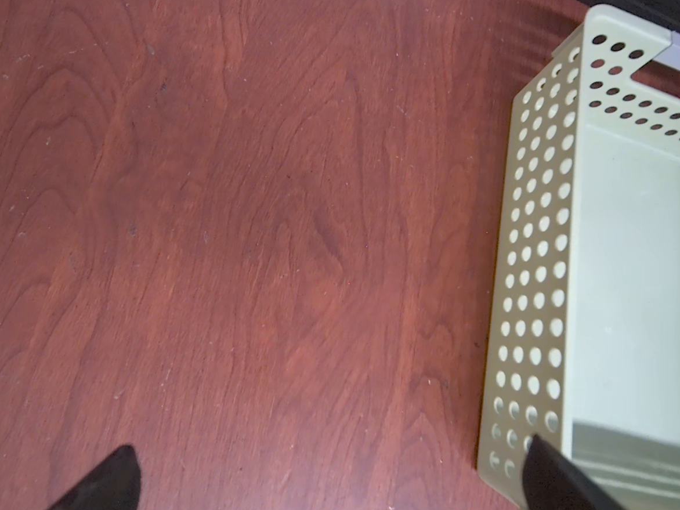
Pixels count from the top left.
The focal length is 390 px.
I need to center on the pale green perforated plastic bin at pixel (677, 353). Shift left or right?
right

how far forward along the tool axis is the pale green perforated plastic bin relative to the finger tips
In centimeters, please. Leave out the unit.
16.4

